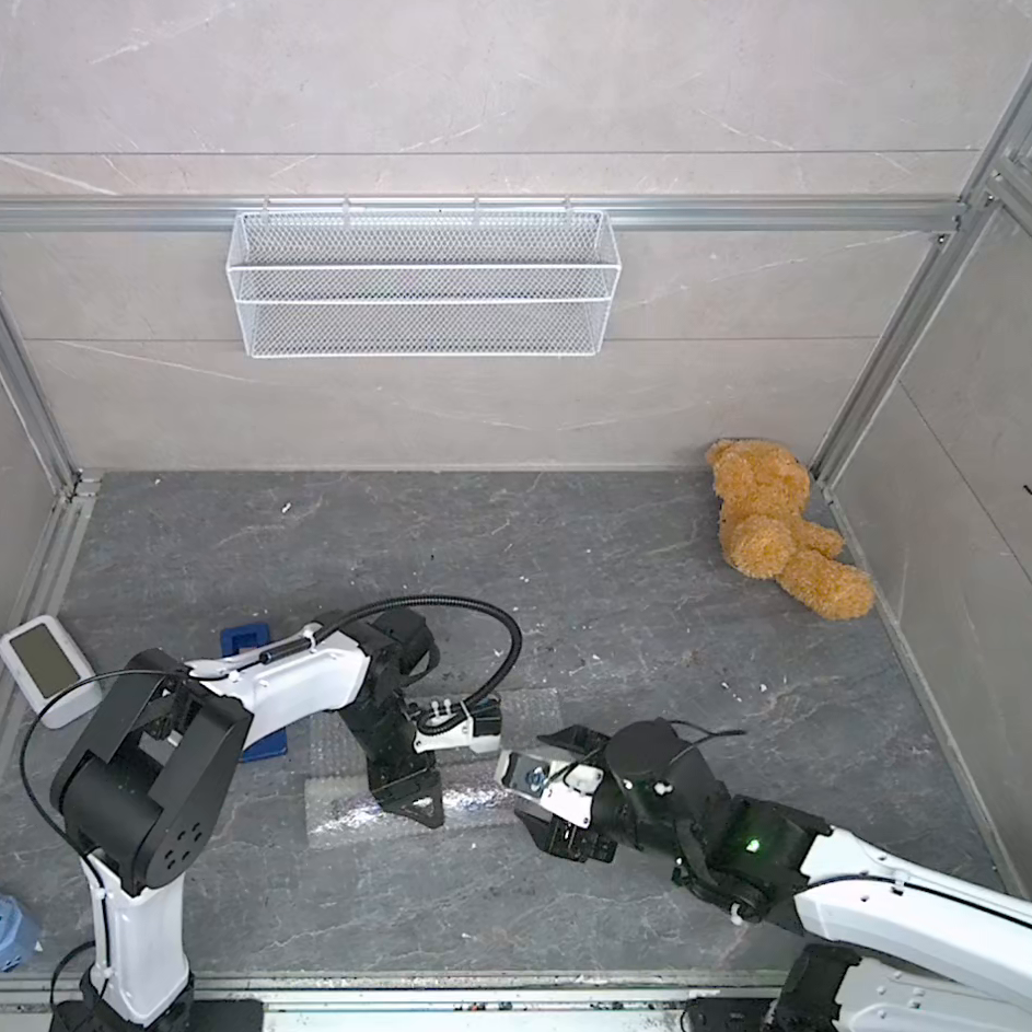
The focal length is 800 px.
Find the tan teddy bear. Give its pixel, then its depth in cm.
(757, 542), 95.4 cm
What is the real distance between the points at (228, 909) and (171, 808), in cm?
40.8
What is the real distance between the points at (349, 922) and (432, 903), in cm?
8.8
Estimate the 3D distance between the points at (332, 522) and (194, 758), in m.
0.702
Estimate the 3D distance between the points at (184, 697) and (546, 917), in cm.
50.0
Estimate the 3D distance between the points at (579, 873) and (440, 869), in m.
0.149
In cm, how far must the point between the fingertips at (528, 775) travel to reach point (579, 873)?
14.2
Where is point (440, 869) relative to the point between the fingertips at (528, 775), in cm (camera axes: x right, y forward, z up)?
-8.7, 4.7, -11.5
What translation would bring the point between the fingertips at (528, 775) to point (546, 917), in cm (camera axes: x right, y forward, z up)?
2.2, 1.7, -15.3
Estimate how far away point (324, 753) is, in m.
0.938
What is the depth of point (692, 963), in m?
0.802
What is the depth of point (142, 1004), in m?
0.617
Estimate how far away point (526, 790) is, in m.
0.677
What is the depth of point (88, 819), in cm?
50.6
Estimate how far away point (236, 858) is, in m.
0.865
